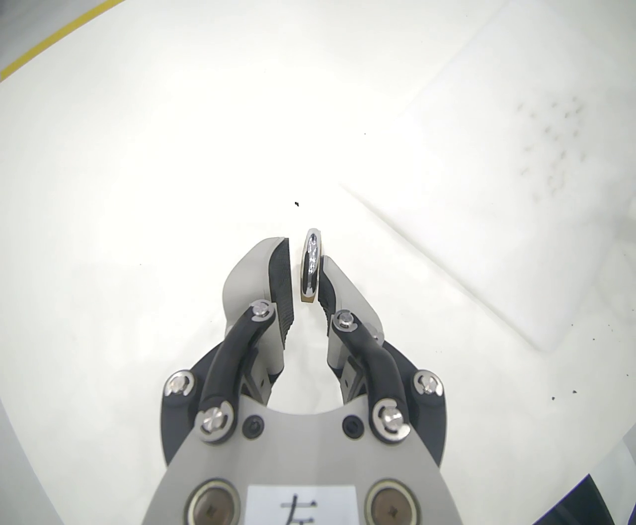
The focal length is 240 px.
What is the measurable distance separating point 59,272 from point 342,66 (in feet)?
0.933

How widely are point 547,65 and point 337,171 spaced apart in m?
0.233

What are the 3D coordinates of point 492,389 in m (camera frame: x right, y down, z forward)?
(0.134, 0.092, 0.165)

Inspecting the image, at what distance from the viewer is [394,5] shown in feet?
0.664

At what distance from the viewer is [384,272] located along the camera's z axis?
0.174 metres

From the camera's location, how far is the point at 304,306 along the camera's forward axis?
172 millimetres

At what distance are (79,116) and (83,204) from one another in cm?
8.4

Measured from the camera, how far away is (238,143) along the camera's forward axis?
18.6cm

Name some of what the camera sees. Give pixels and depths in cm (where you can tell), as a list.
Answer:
- thin white sheet (498, 198): 17.9 cm
- small brass padlock (311, 261)

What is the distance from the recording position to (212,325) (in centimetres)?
17.0

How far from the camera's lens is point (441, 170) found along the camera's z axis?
182 millimetres

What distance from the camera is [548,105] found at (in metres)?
0.187

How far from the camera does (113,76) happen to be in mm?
194

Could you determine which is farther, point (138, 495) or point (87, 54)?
point (87, 54)

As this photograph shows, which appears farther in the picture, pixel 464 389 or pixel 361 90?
pixel 361 90

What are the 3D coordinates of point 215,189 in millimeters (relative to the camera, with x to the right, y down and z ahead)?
(-72, -56, 182)

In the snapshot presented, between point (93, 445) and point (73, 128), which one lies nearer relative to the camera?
point (93, 445)

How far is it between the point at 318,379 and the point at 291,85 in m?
0.231
